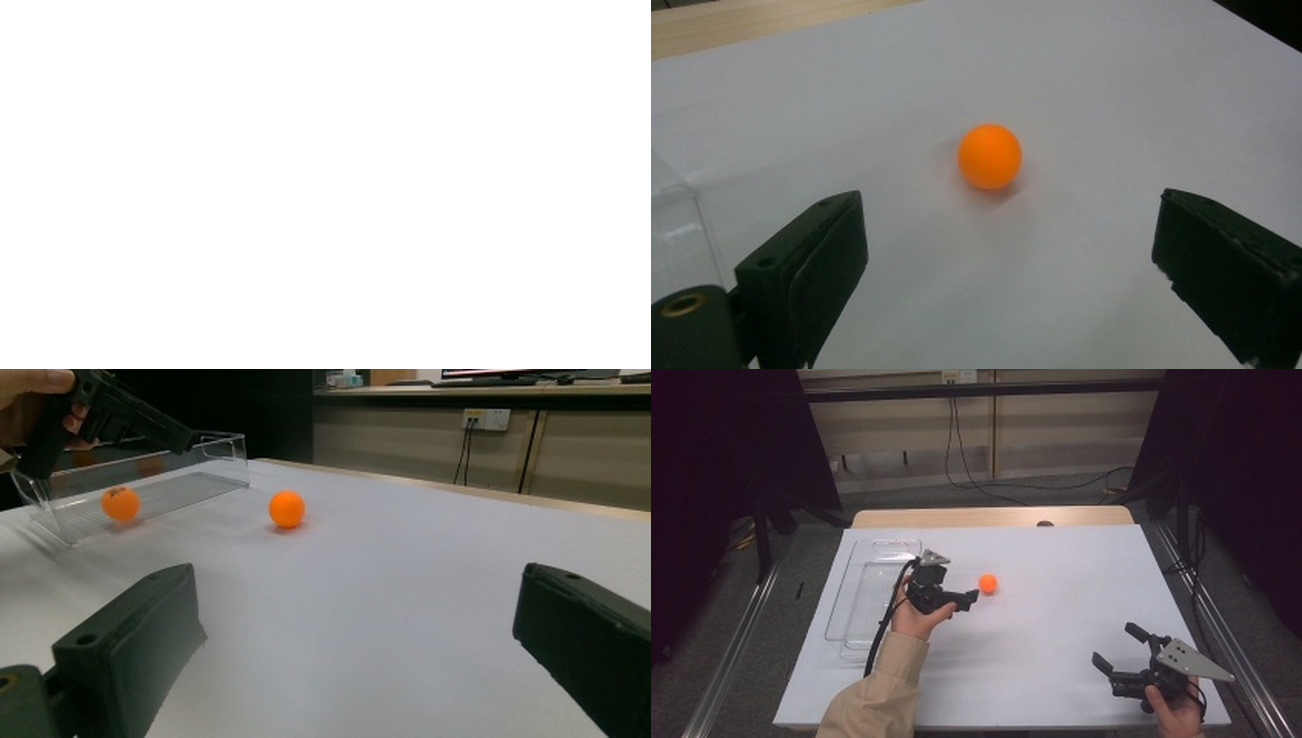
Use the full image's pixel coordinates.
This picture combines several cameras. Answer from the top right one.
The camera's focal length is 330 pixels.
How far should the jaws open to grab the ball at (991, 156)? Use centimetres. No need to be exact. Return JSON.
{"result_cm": 4}
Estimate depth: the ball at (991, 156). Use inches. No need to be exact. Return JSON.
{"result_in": 8}
